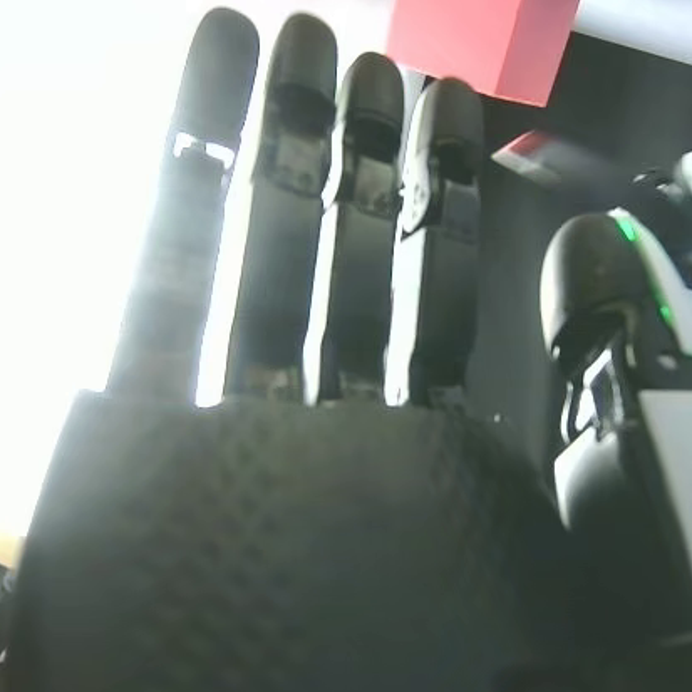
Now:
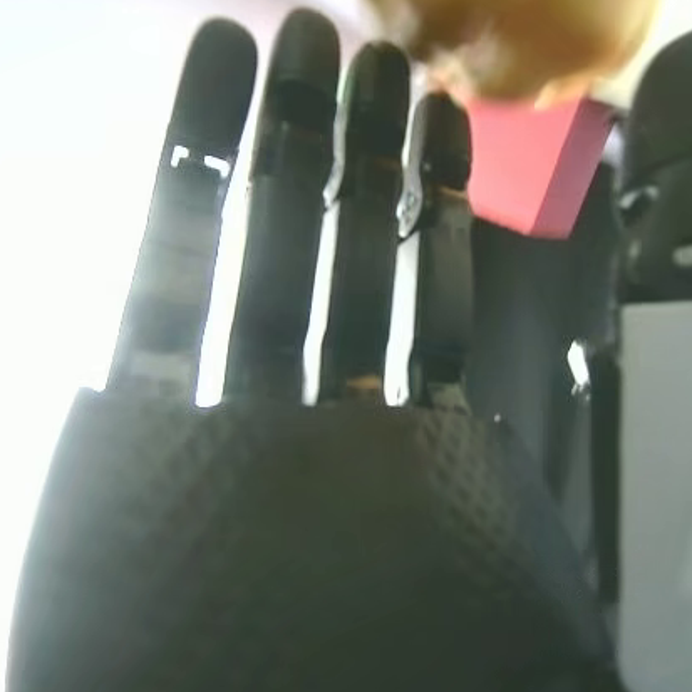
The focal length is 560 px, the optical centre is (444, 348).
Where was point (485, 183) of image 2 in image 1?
[450, 47]
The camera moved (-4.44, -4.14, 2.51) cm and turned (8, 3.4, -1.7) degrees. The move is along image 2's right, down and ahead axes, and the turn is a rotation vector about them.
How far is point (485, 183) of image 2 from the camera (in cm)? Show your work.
In image 1: (450, 47)
Lens distortion: small
Without the rotation = (450, 47) rotated by (-8, -3.4, 1.7) degrees = (425, 141)
Disparity in x = 425 - 485 = -60 px
Pixels from centre = 425 - 444 = -19 px
Depth = (focal length × move right - pixels from centre × move ahead) / disparity = (560 × (-4.44) - (-19) × 2.51) / (-60) = (-2486.4 - (-47.69)) / (-60) = -2438.71 / (-60) = 40.6 cm
